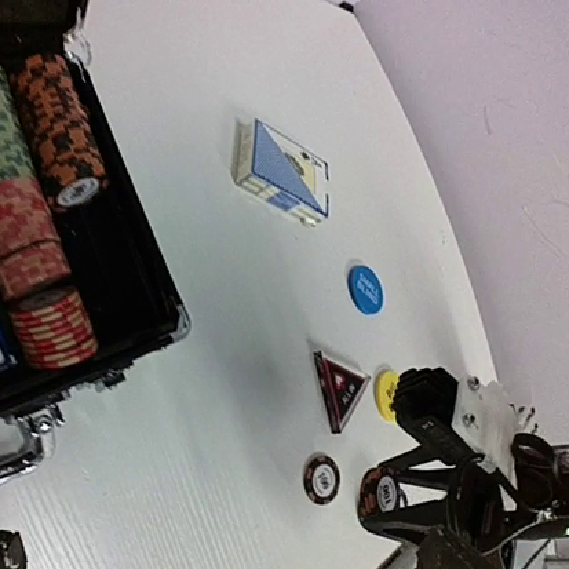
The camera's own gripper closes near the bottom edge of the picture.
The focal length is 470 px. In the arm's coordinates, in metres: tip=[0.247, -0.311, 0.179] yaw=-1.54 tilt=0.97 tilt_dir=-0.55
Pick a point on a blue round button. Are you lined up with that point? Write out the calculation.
Blue round button: pixel (367, 292)
Going straight down, the gripper lands at: (19, 501)
Gap right in the image: about 0.305 m
Gap up in the image: about 0.190 m
Image right, in the arm's axes = (cos(yaw), sin(yaw)) = (cos(-1.54), sin(-1.54)) = (0.031, -1.000)
Image up, in the arm's axes = (-sin(yaw), cos(yaw)) = (1.000, 0.031)
Move = gap right * image right + gap up * image up = 0.305 * (0.031, -1.000) + 0.190 * (1.000, 0.031) = (0.199, -0.299) m
New position = tip + move = (0.247, -0.311) + (0.199, -0.299) = (0.446, -0.610) m
Distance to move = sqrt(0.199^2 + (-0.299)^2) = 0.359 m
Lined up (within 0.02 m)? 0.359 >= 0.02, so no
